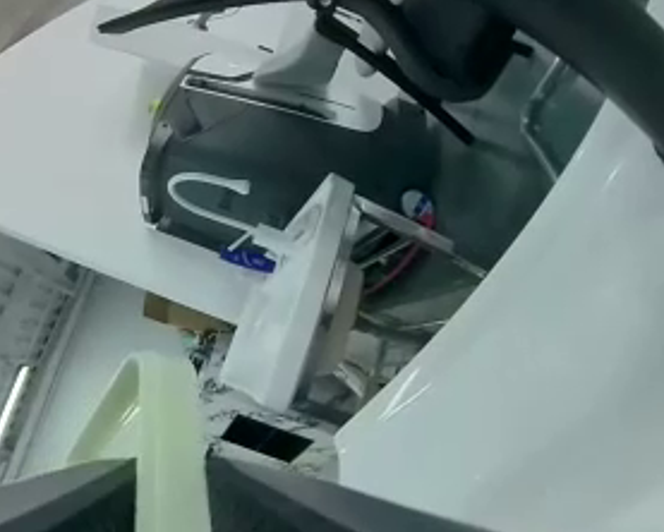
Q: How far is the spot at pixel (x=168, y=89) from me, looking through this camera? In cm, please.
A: I'd estimate 117.1 centimetres.
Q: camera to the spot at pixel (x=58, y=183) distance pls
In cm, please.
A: That's 130.0 centimetres.
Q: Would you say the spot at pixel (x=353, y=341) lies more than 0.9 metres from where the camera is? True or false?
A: True
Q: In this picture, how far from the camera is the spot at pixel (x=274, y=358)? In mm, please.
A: That's 645 millimetres.
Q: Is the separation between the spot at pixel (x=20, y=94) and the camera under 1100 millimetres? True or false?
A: False
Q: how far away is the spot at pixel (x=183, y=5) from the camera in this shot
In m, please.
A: About 0.435 metres.
